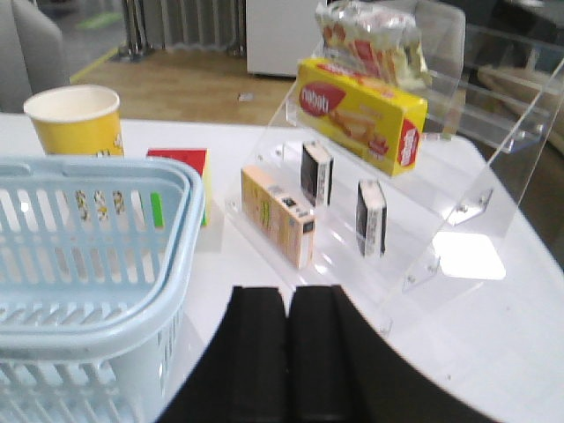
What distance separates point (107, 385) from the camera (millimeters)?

approximately 325 millimeters

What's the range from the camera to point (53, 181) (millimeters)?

approximately 441 millimeters

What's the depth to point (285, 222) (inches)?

approximately 22.0 inches

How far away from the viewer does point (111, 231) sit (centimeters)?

approximately 47.2 centimeters

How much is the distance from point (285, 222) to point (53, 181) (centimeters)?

approximately 26.7 centimeters

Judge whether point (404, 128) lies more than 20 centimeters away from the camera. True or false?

true

